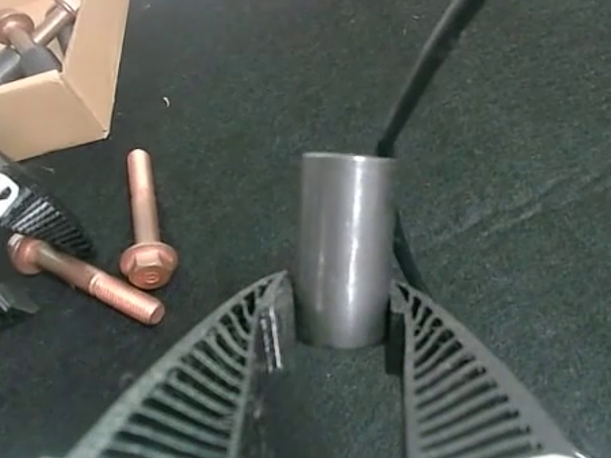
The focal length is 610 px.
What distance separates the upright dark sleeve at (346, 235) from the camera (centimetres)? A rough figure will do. Looks like 11 centimetres.
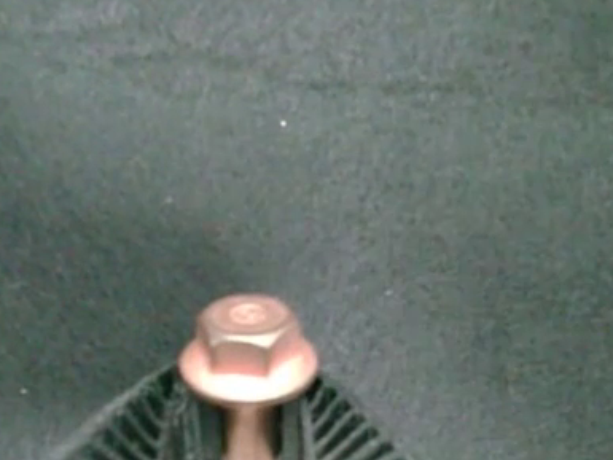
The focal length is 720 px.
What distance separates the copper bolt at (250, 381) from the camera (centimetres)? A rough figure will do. Looks like 11 centimetres.
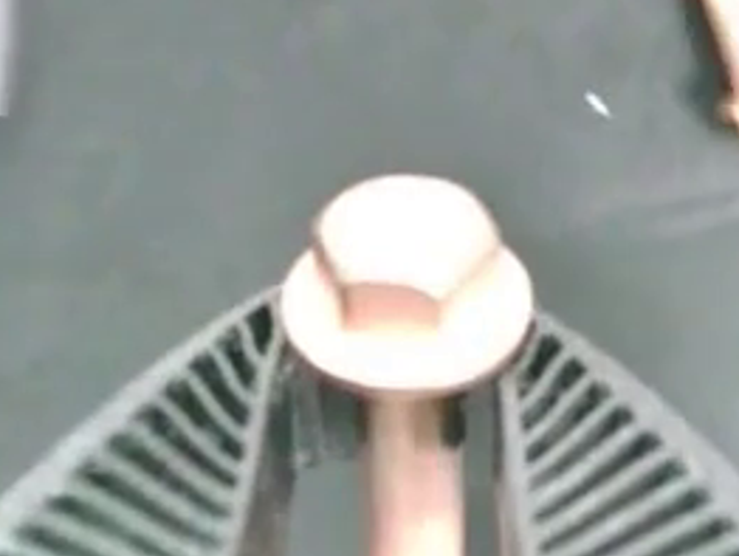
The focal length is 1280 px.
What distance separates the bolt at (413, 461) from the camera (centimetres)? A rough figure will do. Looks like 12 centimetres.
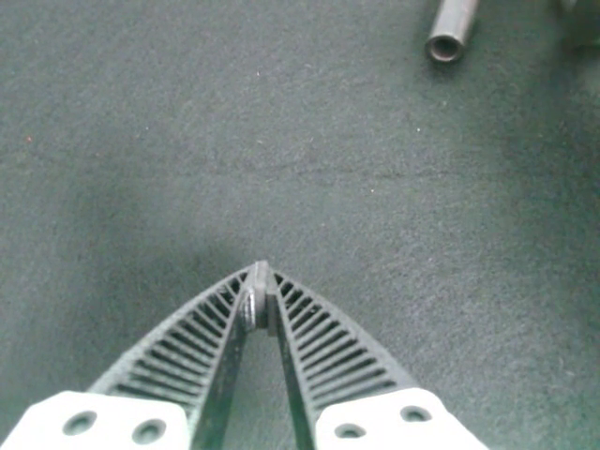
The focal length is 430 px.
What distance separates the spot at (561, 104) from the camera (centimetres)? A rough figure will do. Looks like 18 centimetres.
